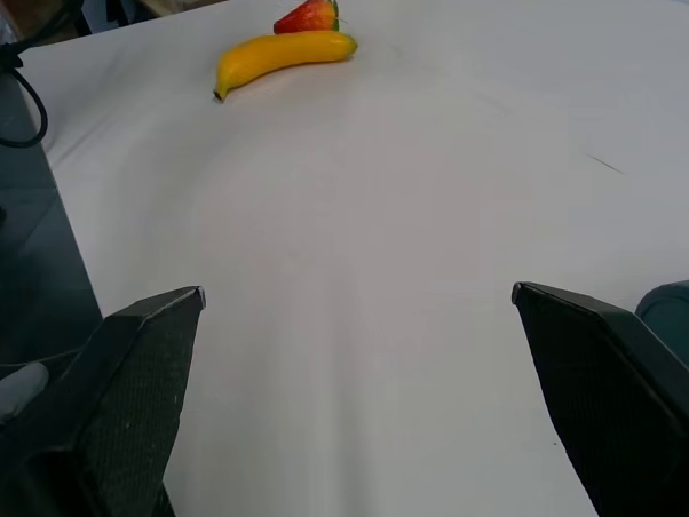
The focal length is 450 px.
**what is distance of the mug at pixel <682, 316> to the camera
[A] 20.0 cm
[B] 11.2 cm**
A

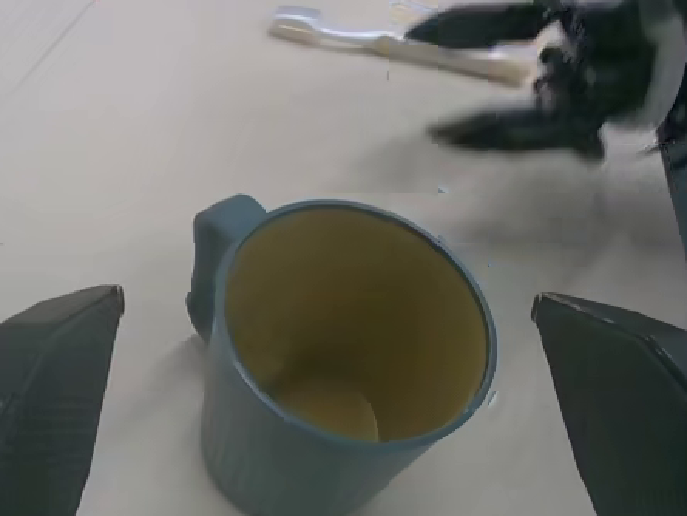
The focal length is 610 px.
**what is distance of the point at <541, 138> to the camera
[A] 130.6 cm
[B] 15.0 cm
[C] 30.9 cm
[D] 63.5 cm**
C

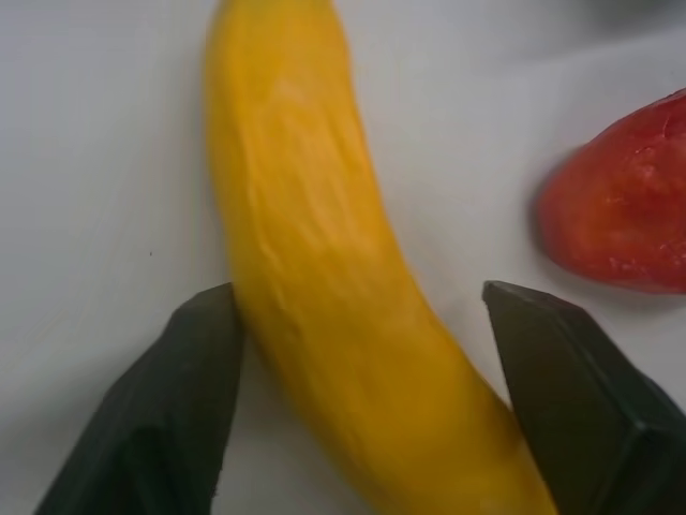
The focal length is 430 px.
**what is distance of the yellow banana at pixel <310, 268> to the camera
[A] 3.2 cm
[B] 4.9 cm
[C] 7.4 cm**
C

